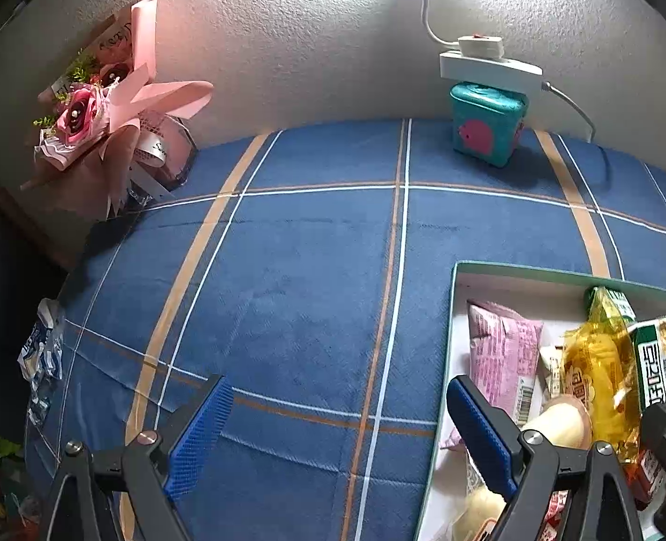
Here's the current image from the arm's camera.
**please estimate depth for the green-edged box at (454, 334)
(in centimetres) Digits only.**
19.3

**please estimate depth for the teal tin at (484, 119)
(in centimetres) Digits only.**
24.5

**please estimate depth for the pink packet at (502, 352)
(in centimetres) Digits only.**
14.5

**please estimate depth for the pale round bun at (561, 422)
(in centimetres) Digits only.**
10.4

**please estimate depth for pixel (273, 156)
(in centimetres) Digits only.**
38.6

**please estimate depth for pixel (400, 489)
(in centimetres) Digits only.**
14.8

